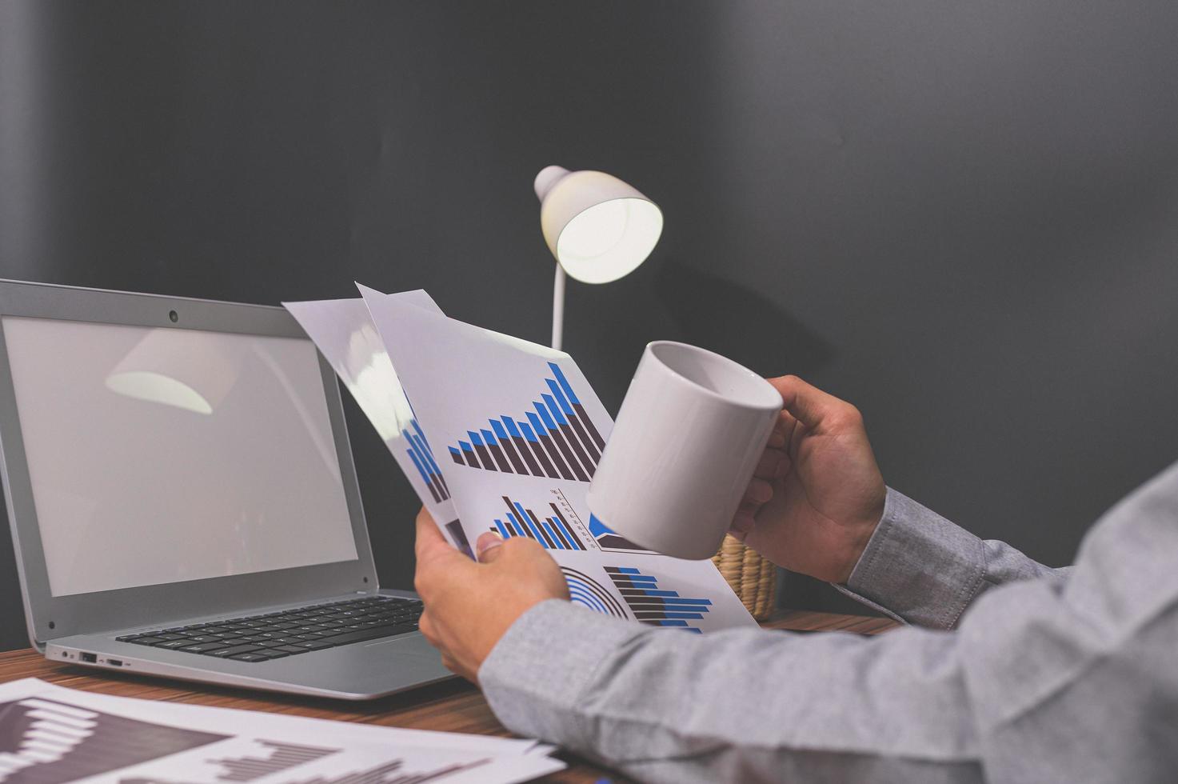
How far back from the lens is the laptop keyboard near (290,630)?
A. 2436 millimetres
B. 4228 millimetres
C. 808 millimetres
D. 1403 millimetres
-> C
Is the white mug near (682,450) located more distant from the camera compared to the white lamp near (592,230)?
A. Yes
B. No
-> B
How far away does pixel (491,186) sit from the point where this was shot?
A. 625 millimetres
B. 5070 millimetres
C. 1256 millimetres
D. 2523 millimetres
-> C
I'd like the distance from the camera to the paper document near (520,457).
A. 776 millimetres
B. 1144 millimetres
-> A
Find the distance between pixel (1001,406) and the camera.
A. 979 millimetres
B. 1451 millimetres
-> A
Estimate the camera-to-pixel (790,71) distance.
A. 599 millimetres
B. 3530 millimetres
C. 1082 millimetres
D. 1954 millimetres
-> C
